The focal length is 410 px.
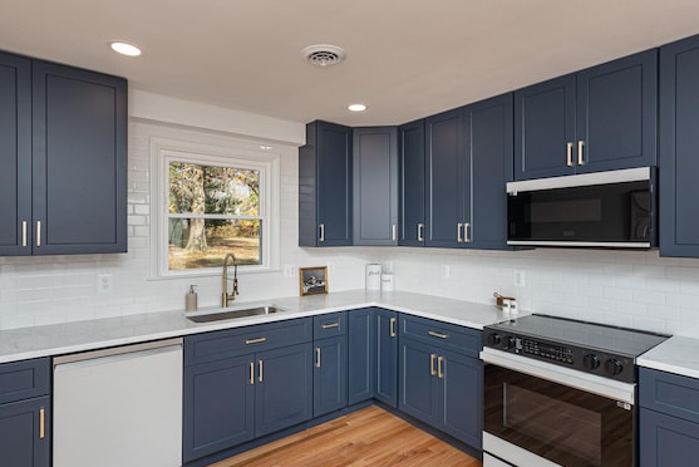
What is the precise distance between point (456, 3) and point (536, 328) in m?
1.80

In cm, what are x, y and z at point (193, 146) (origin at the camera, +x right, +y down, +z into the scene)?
(-118, -66, 310)

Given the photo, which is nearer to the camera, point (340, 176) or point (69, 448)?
point (69, 448)

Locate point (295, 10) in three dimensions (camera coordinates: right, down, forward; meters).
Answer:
(-0.23, -0.93, 1.73)

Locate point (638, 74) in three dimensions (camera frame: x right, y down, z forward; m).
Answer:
(1.51, -0.83, 2.14)

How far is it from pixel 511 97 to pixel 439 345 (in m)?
1.74

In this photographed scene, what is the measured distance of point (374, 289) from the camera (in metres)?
3.91

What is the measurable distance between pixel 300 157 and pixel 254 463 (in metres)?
2.41

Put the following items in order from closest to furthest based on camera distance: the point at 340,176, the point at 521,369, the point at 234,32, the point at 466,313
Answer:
the point at 234,32, the point at 521,369, the point at 466,313, the point at 340,176

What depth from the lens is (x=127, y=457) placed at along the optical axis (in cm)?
221

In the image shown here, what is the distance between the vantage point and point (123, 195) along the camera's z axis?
98.9 inches

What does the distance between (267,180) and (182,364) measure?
5.58 feet

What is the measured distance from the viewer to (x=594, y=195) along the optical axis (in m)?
2.24

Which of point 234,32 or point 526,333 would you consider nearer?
point 234,32

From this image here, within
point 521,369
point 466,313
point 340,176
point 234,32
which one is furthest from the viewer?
point 340,176

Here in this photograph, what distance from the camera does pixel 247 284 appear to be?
335 cm

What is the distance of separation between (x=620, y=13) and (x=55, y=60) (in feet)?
9.20

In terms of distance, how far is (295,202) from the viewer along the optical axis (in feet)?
12.0

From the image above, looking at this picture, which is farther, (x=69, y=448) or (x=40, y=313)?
(x=40, y=313)

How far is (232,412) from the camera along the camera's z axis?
103 inches

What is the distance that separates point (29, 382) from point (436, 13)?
2537 mm

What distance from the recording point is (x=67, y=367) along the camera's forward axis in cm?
205

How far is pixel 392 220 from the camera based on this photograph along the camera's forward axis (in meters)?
3.55
